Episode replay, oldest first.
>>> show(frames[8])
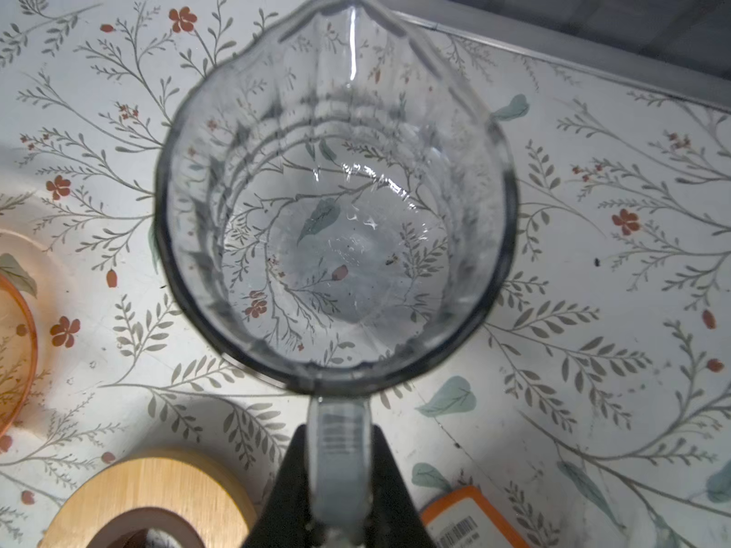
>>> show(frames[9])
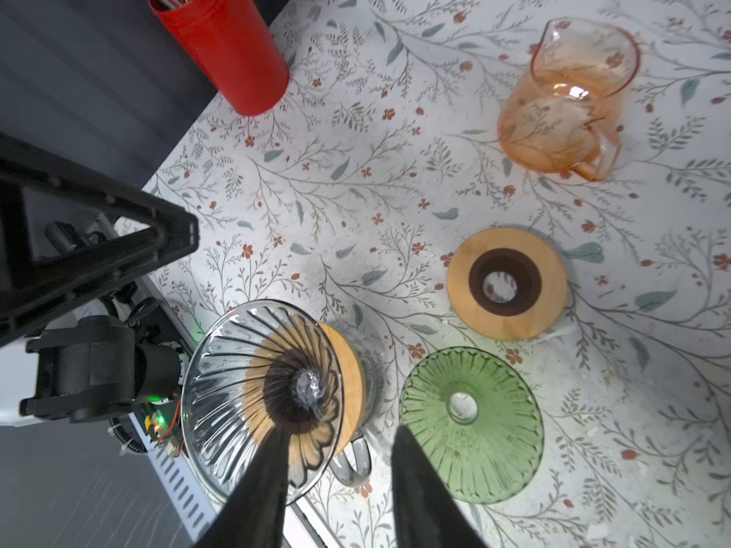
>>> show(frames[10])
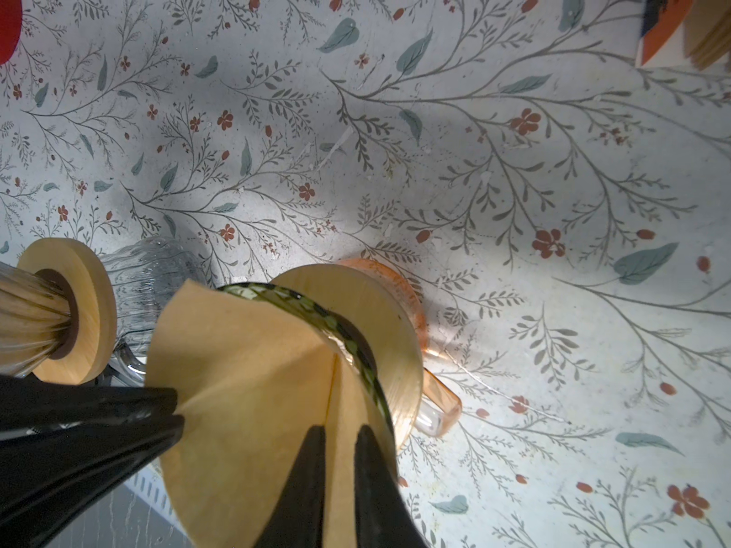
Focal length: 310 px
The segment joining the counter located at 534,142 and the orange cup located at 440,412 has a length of 17.0 centimetres.
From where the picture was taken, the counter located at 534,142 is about 20.8 centimetres away.
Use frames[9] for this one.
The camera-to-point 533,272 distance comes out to 29.1 centimetres.
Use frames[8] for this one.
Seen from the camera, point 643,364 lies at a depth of 18.4 centimetres.
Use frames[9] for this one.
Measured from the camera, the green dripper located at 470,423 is 28.9 centimetres away.
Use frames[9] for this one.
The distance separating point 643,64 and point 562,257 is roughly 21.2 centimetres.
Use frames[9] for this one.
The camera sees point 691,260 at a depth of 29.0 centimetres.
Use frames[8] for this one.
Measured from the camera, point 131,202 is 17.2 centimetres away.
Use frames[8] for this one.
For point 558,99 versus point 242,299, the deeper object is point 558,99.
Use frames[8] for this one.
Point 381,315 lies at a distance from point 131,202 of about 16.1 centimetres.
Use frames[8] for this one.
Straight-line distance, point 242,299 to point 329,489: 12.9 centimetres.
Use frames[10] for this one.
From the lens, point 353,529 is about 9.6 centimetres away.
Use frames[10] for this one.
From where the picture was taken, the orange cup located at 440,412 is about 17.3 centimetres away.
